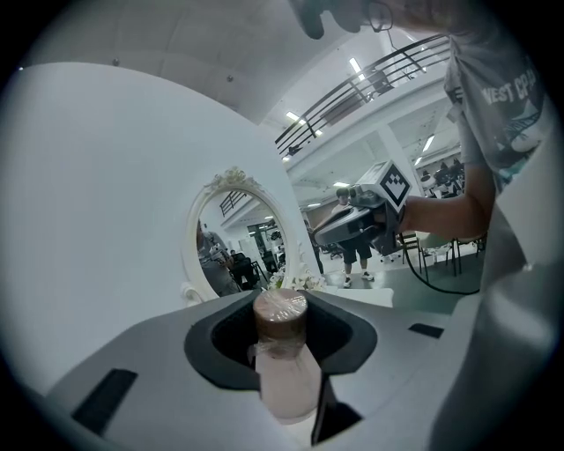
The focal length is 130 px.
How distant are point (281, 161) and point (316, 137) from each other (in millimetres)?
2004

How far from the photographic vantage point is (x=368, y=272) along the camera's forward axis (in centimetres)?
201.1

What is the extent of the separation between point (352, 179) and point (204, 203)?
16.219 ft

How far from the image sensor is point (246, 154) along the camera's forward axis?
0.684 m

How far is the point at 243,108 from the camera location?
3340 millimetres

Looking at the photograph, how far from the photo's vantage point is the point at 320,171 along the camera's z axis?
322.2 centimetres

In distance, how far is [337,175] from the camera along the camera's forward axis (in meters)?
3.811

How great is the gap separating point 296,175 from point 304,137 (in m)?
0.936

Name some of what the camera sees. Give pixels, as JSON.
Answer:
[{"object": "container", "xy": [284, 357]}]

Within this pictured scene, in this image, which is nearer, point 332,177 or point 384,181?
point 384,181

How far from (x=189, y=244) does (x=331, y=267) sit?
163.53 inches

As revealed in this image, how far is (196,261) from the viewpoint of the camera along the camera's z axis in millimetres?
399

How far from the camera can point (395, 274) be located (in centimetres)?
183.9

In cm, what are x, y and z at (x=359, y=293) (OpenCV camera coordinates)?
(46.8, 40.5, 67.0)

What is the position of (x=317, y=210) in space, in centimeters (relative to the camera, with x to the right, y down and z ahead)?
(141.9, -60.2, 501.0)

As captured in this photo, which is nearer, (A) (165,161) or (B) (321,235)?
(B) (321,235)

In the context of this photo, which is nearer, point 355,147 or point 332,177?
point 355,147

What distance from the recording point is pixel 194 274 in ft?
1.237
